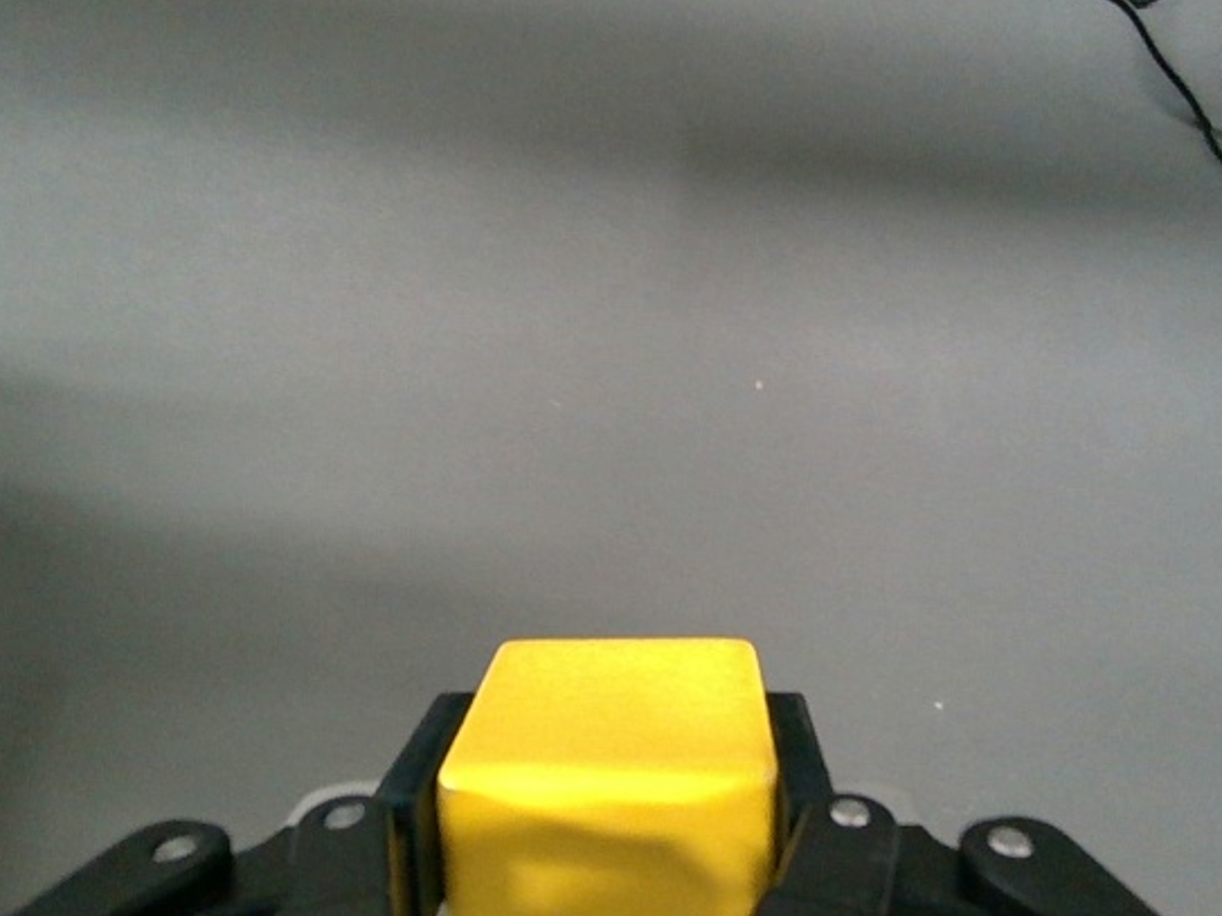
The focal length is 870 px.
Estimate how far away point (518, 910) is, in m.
0.127
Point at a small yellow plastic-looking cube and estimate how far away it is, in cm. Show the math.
Location: (611, 766)
Edge pixels: (439, 809), (775, 809)
Span in the image = 775 - 439 = 336 px
Physical span ≈ 4.8 cm
Distance from the camera = focal length × physical span / span in the image = 870 × 4.8 / 336 = 12.4 cm
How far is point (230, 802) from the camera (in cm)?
59.0
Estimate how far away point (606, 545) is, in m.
0.555
